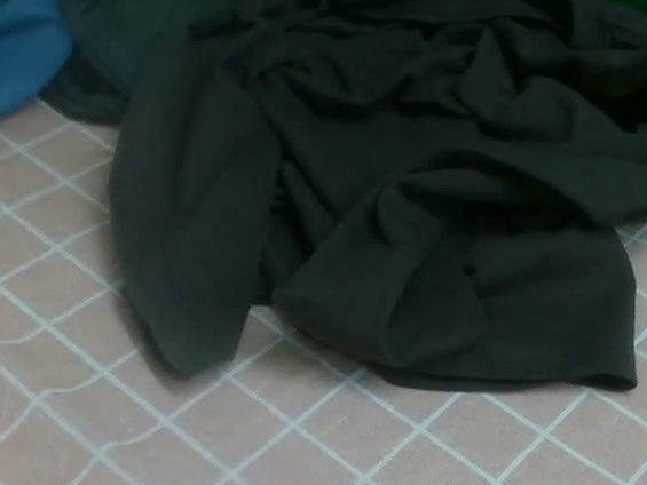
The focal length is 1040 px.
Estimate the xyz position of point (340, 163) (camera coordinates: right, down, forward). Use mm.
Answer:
(10, -45, 591)

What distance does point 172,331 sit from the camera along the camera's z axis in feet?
1.71

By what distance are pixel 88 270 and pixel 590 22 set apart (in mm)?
310

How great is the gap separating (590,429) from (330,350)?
13.3cm

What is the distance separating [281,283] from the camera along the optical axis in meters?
0.55

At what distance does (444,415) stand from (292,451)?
0.07 meters

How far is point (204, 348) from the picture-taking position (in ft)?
1.69

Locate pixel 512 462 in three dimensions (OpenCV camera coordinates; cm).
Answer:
(8.4, 9.9, 45.4)

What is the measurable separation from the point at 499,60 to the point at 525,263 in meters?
0.15

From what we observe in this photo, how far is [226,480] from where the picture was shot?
0.46 metres

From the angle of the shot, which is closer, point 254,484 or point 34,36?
point 254,484

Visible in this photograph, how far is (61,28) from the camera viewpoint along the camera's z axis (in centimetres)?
70.3

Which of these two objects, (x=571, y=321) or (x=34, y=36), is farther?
(x=34, y=36)

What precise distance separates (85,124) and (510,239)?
28.9cm

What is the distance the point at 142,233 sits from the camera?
569 millimetres

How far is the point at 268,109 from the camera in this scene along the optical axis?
633 millimetres

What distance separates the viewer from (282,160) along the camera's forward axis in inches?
24.00

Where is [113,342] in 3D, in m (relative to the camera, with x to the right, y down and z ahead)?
(-0.103, 0.050, 0.532)

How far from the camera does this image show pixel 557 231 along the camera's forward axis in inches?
20.41

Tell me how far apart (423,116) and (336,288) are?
147 millimetres
